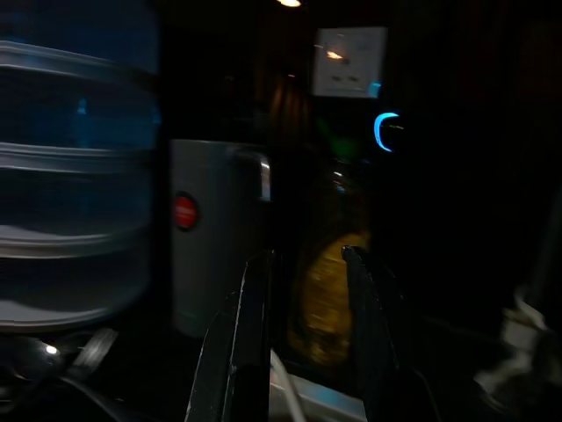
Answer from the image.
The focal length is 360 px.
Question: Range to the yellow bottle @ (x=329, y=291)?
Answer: The z-distance from the camera to the yellow bottle @ (x=329, y=291) is 0.421 m.

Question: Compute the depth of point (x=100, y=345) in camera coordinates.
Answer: Seen from the camera, point (x=100, y=345) lies at a depth of 0.368 m.

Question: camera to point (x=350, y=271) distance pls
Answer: Relative to the camera, point (x=350, y=271) sits at a depth of 0.104 m.

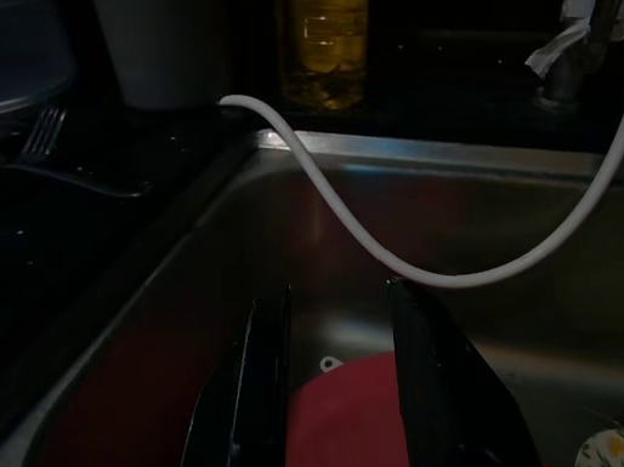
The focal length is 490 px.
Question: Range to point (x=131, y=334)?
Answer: The z-distance from the camera to point (x=131, y=334) is 0.267 m.

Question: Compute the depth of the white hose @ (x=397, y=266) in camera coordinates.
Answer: Seen from the camera, the white hose @ (x=397, y=266) lies at a depth of 0.403 m.

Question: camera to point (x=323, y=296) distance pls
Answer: Relative to the camera, point (x=323, y=296) sits at a depth of 0.460 m.

